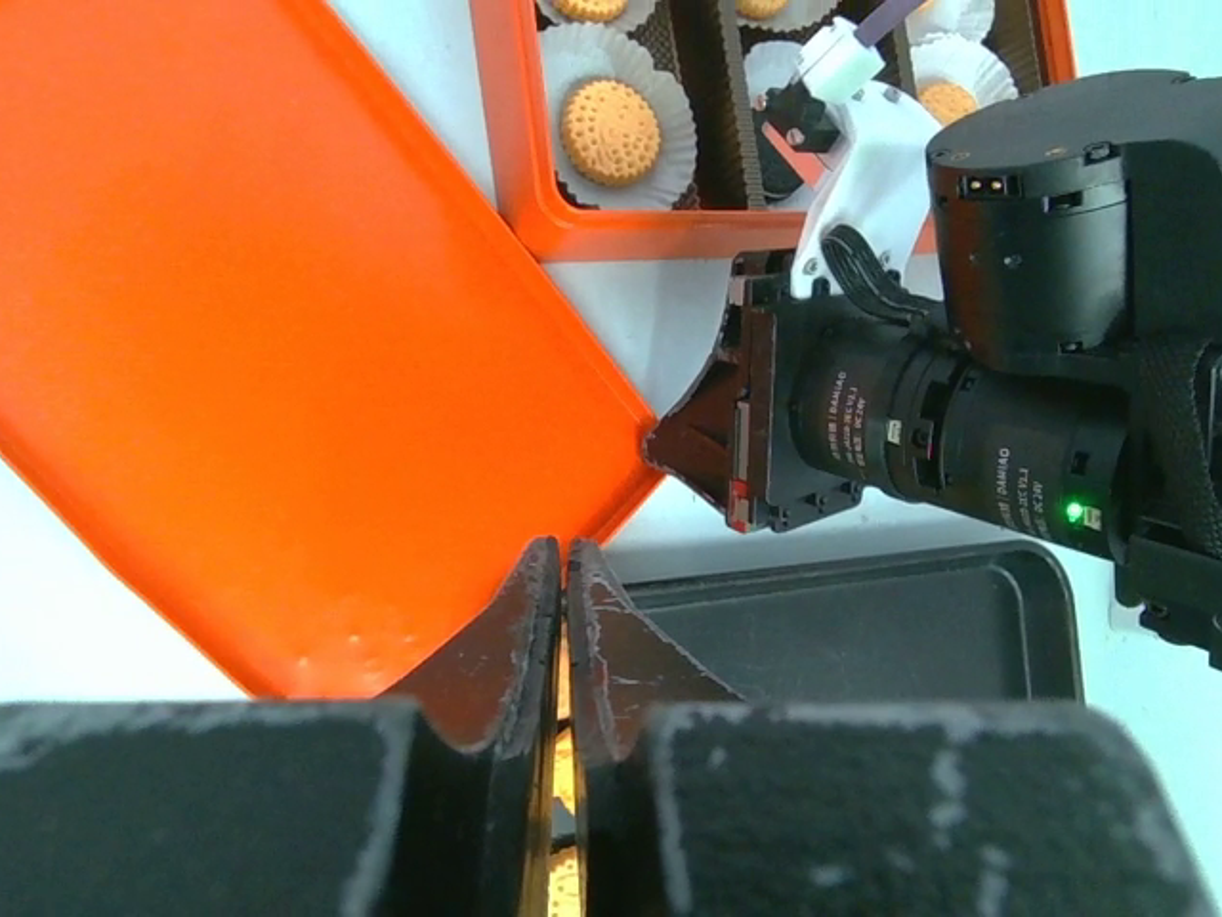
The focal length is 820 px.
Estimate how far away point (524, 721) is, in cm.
7.2
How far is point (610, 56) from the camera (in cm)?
38.5
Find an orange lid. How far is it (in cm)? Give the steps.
Location: (130, 201)
Edge pixels: (9, 461), (396, 93)
Span in pixels = sqrt((396 - 9)**2 + (461 - 93)**2) = 534 px
Actual span ~ 21.2 cm
Depth = focal length * actual span / span in pixels = 820 * 21.2 / 534 = 32.6 cm
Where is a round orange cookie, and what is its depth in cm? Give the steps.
Location: (610, 119)
Edge pixels: (610, 81), (610, 186)
Span in pixels = 186 - 81 = 105 px
Actual span ~ 4.9 cm
Depth = focal length * actual span / span in pixels = 820 * 4.9 / 105 = 38.3 cm
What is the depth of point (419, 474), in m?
0.349
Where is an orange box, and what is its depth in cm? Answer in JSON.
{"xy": [569, 234], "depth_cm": 33.5}
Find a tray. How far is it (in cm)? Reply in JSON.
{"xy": [928, 625], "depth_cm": 44.6}
